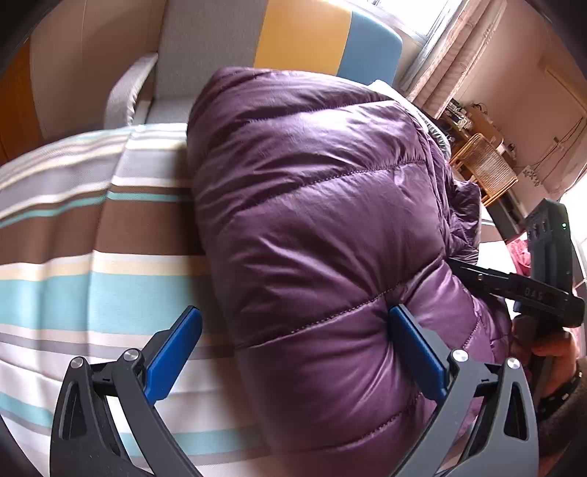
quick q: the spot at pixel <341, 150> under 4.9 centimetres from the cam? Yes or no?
No
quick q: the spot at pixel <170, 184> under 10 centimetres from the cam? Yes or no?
No
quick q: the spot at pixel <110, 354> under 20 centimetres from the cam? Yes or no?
Yes
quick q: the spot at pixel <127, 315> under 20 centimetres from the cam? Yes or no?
Yes
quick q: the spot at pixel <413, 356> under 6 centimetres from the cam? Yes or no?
No
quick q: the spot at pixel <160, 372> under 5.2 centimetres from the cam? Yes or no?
No
